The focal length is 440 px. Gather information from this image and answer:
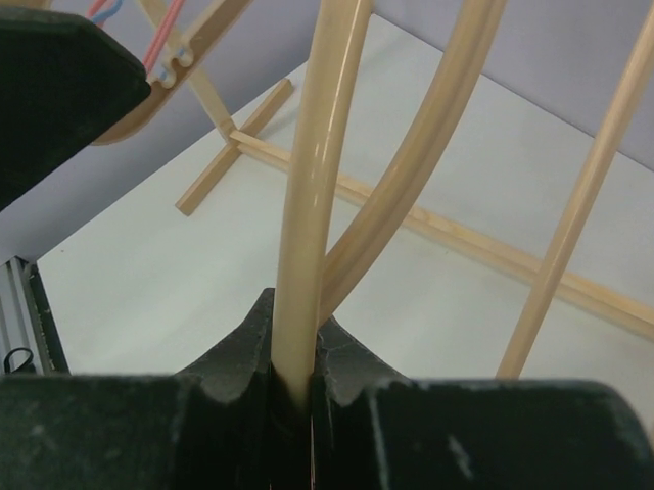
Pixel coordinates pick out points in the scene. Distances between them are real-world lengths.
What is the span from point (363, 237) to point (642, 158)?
1.795ft

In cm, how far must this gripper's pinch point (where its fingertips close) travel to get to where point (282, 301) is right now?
6.6

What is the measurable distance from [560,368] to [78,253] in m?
0.667

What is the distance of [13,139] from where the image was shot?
0.078 m

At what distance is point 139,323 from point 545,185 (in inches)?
21.12

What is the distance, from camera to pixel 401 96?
65.0 centimetres

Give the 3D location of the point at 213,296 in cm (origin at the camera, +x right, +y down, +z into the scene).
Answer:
(-15.0, 6.8, 57.0)

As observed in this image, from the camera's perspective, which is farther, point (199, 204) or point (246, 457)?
point (199, 204)

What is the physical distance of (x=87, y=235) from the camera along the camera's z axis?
2.242 ft

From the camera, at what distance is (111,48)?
0.064 meters

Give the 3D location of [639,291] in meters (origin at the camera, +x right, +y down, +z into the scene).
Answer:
(0.304, 0.045, 0.451)

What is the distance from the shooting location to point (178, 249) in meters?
0.621

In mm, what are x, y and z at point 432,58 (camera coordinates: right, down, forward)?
(156, -277, 667)

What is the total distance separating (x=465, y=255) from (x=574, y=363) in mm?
150

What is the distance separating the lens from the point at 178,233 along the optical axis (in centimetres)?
63.5

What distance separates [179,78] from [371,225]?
7.76 inches

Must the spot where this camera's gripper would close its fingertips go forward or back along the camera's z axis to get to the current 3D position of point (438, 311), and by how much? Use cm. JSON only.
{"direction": "forward", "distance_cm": 34.1}

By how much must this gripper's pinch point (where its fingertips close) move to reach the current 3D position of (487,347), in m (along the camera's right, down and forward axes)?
(0.175, 0.087, 0.311)

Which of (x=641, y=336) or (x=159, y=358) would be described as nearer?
(x=641, y=336)

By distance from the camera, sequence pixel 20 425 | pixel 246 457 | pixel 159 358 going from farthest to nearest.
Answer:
pixel 159 358, pixel 246 457, pixel 20 425

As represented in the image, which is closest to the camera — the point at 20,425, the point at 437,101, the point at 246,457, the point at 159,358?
the point at 20,425

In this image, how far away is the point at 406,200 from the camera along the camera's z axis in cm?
8.6

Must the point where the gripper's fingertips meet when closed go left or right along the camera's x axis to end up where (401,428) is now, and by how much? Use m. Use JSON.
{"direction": "right", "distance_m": 0.018}

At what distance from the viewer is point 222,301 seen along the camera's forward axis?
562mm

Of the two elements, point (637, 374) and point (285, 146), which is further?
point (285, 146)

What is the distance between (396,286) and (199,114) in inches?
18.00

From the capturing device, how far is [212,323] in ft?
1.811
